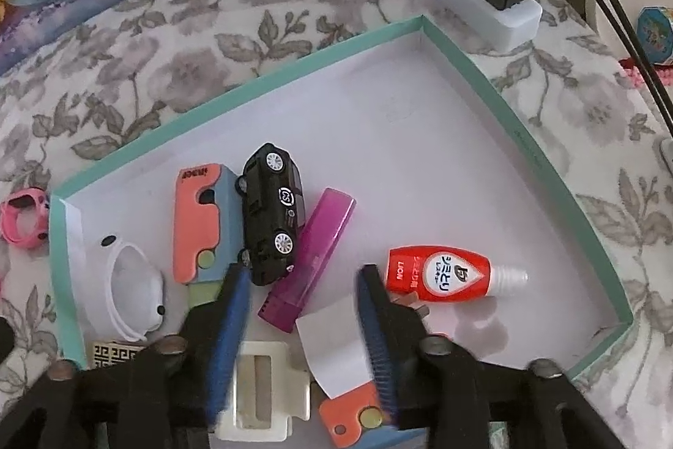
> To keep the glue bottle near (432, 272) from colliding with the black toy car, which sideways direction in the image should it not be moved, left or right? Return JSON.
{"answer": "left"}
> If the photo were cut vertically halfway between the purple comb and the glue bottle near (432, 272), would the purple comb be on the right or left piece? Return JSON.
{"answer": "left"}
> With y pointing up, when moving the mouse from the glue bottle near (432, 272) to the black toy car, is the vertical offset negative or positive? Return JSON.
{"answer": "positive"}
